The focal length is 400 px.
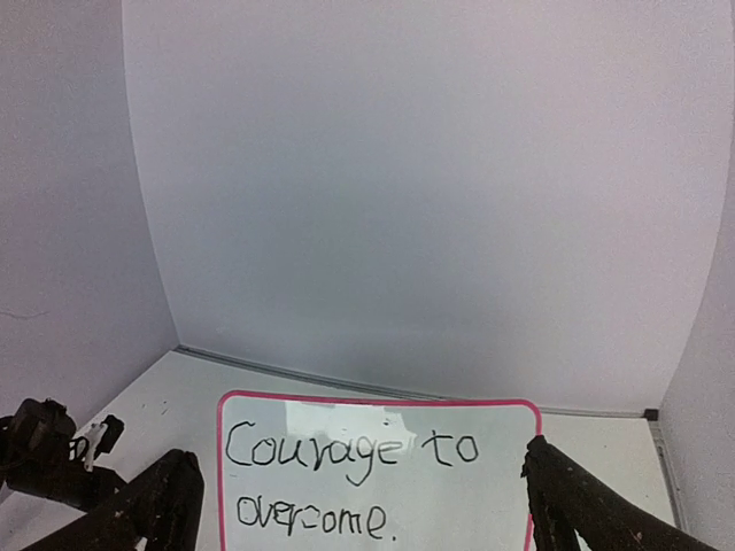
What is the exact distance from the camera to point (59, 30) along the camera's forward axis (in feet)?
1.669

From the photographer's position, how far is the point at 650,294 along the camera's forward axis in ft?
1.799

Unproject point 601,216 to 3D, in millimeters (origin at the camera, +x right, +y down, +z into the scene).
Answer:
(379, -95, 533)

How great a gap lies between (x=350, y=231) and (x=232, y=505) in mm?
473

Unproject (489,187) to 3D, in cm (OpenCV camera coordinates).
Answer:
(20.2, -13.8, 57.7)

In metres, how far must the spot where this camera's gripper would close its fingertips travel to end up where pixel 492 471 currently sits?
0.333

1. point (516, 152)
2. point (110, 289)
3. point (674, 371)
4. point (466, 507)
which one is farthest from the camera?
point (110, 289)

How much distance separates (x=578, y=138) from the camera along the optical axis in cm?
49.9

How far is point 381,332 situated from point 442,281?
0.529ft

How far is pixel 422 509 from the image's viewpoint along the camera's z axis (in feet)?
1.177

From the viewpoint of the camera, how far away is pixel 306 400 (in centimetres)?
39.0

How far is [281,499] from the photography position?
0.371 meters

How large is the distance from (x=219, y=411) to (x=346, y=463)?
0.476ft

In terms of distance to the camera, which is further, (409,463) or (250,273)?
(250,273)

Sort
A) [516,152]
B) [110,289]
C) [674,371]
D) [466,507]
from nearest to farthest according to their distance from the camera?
1. [466,507]
2. [516,152]
3. [674,371]
4. [110,289]

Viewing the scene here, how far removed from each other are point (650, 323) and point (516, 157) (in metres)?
0.384

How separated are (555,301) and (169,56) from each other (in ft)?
2.833

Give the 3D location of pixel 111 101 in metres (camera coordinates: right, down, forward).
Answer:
(-0.538, -0.383, 0.690)

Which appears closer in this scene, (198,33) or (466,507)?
(466,507)

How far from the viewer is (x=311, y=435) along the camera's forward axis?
0.380 m

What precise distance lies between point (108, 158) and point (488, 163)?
762mm

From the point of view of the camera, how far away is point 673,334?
1.828 feet

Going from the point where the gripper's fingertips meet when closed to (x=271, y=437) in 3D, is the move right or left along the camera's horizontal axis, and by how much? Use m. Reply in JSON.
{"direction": "left", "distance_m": 0.093}

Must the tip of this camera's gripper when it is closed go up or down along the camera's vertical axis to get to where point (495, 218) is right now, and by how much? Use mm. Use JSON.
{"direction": "up", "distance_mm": 143}

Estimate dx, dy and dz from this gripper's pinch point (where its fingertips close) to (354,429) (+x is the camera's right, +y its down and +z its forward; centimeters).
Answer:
(-0.6, 10.2, 28.3)

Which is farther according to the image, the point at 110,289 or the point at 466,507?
the point at 110,289

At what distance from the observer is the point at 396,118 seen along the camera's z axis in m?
0.579
